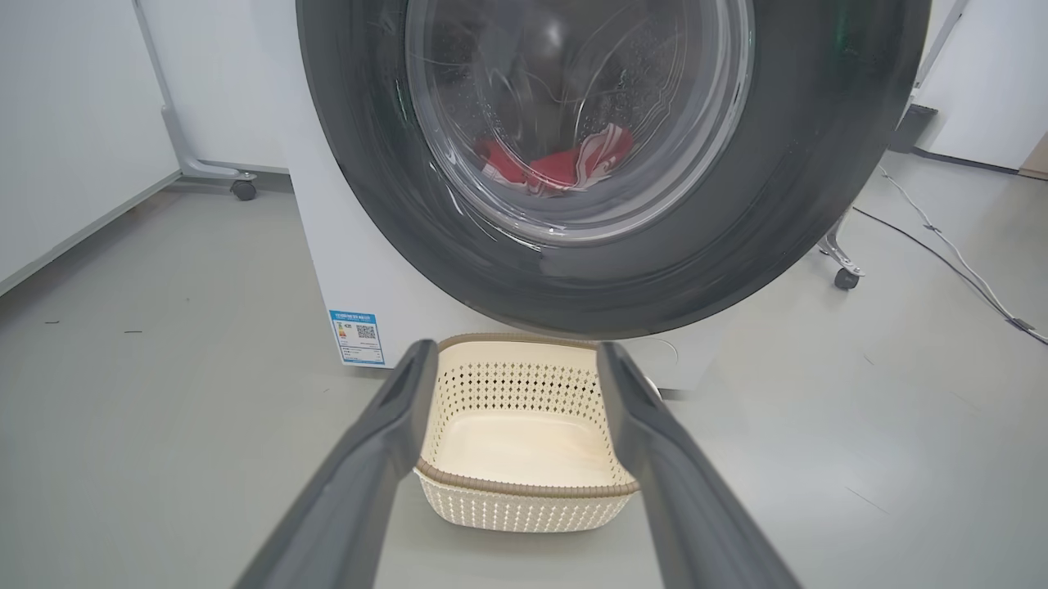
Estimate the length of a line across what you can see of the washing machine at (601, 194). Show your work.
Actual size ≈ 51.2 cm
Opposite edges: (295, 194), (856, 194)
Size in pixels = 856 − 295 = 561 px
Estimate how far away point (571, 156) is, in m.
0.46
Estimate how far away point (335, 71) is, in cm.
33.4
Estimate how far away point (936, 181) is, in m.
1.83
